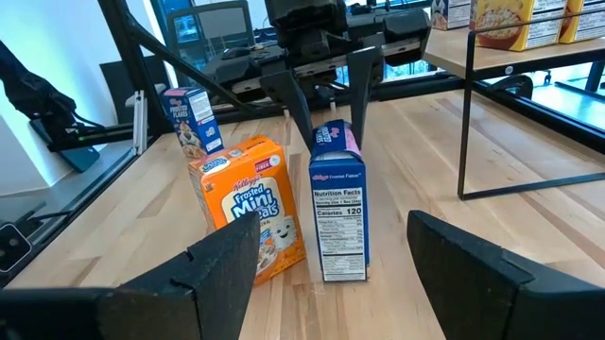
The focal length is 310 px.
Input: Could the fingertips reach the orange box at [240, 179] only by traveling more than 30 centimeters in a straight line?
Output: No
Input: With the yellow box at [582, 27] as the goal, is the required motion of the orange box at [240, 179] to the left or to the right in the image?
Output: Right
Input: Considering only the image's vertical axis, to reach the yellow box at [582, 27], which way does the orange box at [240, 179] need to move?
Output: Up
